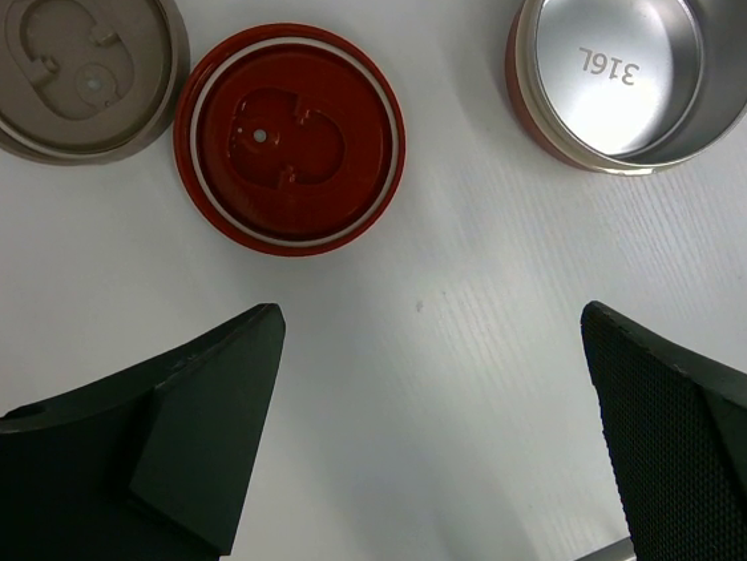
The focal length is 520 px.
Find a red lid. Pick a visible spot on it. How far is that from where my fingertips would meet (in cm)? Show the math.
Where the fingertips would meet: pixel (427, 316), depth ≈ 14.9 cm
Red lid: pixel (291, 132), depth ≈ 27.6 cm
Forward = object depth - fingertip depth = 27.6 - 14.9 = 12.7 cm
Right of the fingertips ≈ -7.1 cm
Down from the fingertips ≈ -8.2 cm
Straight-line distance = sqrt(forward^2 + right^2 + down^2) = sqrt(12.7^2 + (-7.1)^2 + (-8.2)^2) = 16.7 cm
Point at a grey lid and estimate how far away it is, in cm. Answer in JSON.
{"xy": [91, 49], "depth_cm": 26.4}
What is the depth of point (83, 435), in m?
0.066
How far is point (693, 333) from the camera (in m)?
0.309
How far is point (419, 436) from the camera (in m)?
0.309
